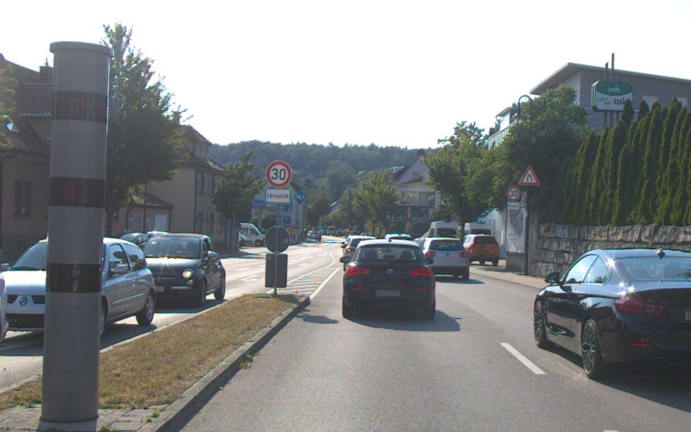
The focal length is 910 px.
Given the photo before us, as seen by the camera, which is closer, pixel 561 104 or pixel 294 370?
pixel 294 370

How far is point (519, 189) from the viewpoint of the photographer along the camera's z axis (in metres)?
36.8

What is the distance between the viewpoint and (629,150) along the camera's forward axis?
28.3 meters

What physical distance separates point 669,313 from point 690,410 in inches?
39.7

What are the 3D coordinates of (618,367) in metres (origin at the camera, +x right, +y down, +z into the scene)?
(2.80, 1.48, 9.25)

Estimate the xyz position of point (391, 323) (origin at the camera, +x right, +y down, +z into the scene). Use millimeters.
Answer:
(822, 1843, 16383)

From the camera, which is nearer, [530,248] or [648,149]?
[648,149]

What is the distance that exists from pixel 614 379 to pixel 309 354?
4.10m

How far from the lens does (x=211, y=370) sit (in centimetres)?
949

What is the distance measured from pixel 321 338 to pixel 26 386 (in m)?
5.84

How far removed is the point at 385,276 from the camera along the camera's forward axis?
53.6 feet

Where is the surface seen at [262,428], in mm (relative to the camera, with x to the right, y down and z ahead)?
(-655, 1610, 7273)

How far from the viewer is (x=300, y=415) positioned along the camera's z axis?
25.2ft

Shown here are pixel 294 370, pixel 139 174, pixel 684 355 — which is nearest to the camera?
pixel 684 355

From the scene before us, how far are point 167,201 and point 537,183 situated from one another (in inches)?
1628

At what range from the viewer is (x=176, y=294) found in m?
19.0

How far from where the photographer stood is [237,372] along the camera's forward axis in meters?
9.92

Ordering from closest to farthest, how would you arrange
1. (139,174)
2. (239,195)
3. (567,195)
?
(567,195) < (139,174) < (239,195)

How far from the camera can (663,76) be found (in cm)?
5520

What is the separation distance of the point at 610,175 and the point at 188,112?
2371 cm

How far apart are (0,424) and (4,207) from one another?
3778 centimetres

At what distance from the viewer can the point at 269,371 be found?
10.3 metres

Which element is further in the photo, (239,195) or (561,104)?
(239,195)
